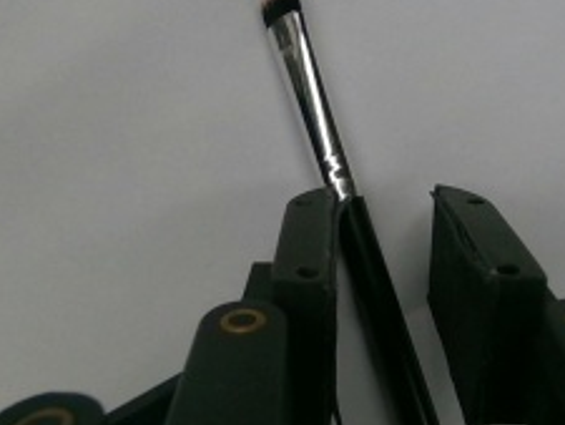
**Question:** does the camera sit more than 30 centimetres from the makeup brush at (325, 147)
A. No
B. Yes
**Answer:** A. No

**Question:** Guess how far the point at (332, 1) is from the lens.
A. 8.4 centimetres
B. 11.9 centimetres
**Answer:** B. 11.9 centimetres

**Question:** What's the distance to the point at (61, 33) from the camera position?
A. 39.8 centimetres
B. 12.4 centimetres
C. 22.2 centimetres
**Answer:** B. 12.4 centimetres

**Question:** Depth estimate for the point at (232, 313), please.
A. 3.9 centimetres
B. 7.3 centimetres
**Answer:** B. 7.3 centimetres

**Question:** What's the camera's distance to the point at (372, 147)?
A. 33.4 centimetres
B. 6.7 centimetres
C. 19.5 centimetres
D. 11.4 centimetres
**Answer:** D. 11.4 centimetres

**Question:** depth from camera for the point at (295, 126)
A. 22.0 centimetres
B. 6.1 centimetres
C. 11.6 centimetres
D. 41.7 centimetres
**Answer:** C. 11.6 centimetres

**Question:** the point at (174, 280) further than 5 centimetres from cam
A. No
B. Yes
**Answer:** B. Yes

